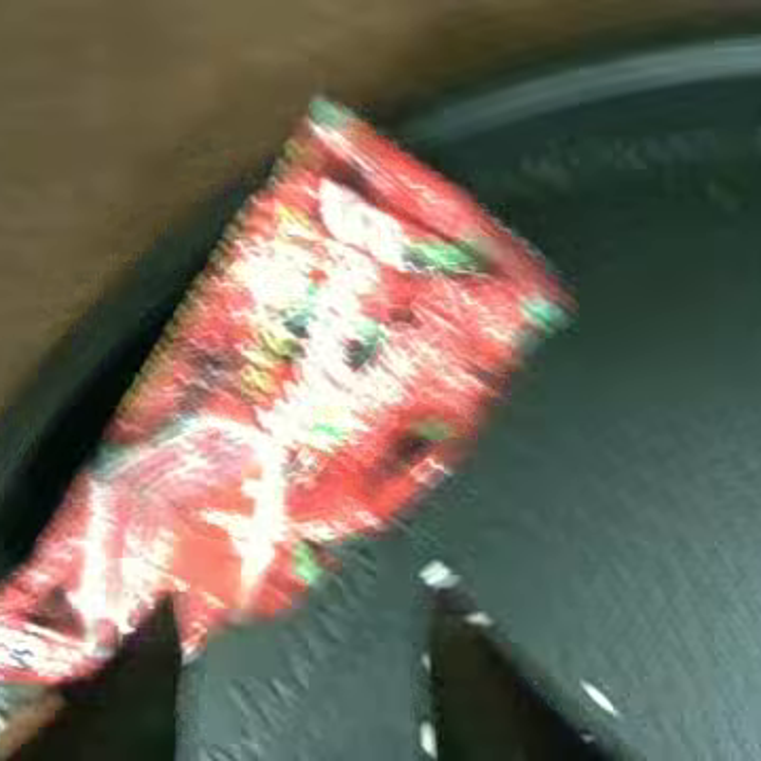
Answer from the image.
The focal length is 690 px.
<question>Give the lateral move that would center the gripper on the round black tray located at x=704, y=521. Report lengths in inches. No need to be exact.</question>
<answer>right: 3</answer>
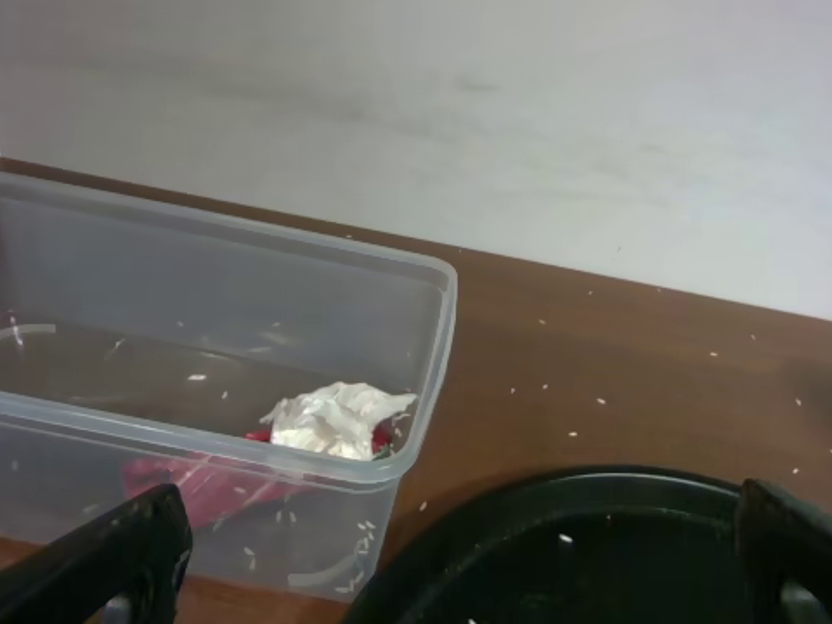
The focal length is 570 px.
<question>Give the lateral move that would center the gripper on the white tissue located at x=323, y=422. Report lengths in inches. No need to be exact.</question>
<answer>left: 3</answer>
